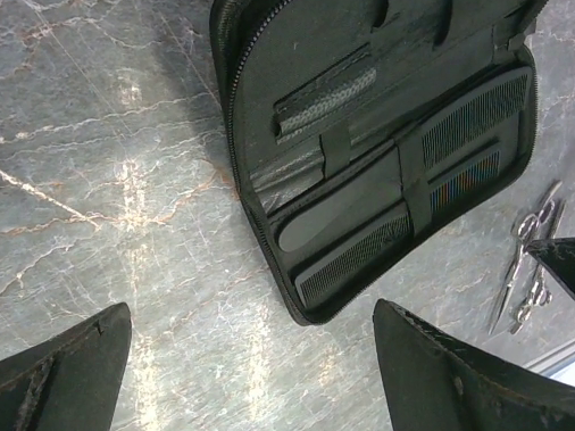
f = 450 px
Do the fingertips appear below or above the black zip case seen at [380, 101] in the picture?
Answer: below
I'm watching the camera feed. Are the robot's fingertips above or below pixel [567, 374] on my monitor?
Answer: above
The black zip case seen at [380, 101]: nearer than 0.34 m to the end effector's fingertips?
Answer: yes
